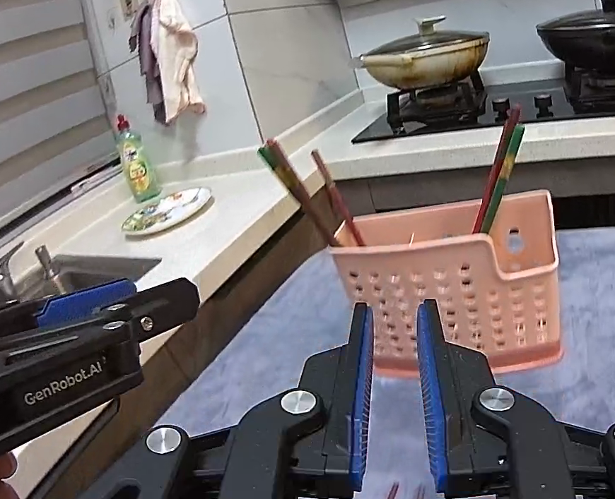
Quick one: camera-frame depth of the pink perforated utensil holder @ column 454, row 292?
33.3 cm
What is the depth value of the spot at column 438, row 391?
8.5 cm
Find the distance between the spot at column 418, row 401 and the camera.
36.9 cm
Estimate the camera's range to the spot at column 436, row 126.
88.7 cm
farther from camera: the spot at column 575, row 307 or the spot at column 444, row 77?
the spot at column 444, row 77
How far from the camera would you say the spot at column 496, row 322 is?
33.8 cm
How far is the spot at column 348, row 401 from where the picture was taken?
8.6 cm
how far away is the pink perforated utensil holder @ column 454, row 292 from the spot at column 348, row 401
26.9 cm
